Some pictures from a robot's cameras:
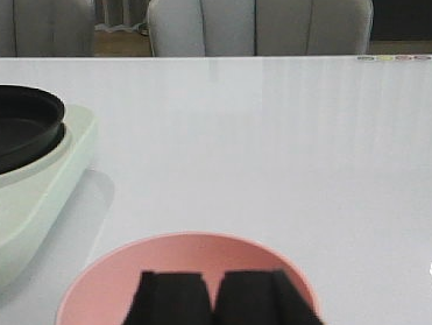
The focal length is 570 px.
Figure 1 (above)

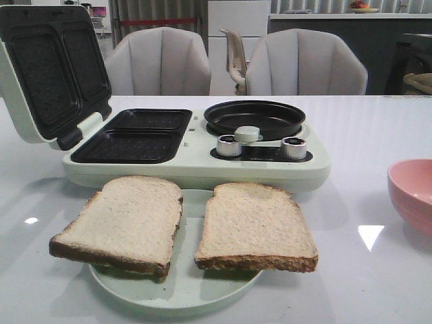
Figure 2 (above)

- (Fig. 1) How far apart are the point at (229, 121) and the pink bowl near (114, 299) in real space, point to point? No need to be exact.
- The distance is about 37 cm.
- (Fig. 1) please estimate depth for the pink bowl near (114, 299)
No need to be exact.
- It's roughly 32 cm from the lens.
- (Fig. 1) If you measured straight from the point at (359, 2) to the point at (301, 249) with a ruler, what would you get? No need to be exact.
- I get 93 cm.
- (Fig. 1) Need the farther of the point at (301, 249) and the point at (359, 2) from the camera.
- The point at (359, 2) sits farther back.
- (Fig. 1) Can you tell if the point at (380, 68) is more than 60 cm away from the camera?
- yes
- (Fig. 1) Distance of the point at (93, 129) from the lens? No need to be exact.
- Somewhere near 49 cm.
